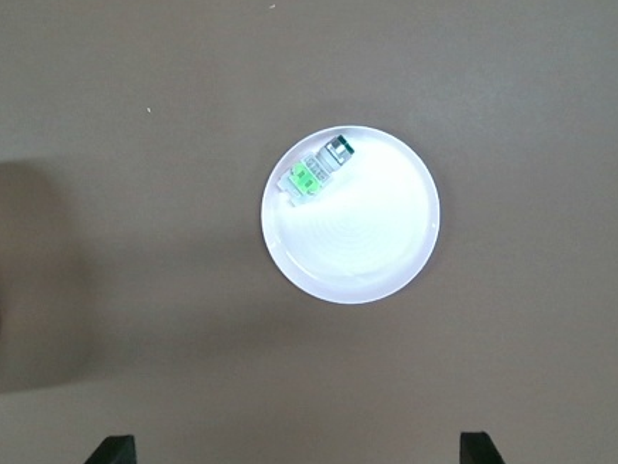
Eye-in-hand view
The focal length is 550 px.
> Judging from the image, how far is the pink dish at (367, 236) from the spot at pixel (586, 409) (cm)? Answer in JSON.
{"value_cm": 30.9}
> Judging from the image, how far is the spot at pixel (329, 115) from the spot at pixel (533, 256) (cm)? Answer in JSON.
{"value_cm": 26.1}
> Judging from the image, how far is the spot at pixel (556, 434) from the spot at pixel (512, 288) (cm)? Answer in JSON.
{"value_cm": 17.6}
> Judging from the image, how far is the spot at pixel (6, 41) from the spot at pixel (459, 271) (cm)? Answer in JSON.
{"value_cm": 53.7}
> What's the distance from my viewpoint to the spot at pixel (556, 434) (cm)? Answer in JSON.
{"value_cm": 59.0}
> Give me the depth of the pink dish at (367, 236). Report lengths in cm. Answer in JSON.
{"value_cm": 57.8}
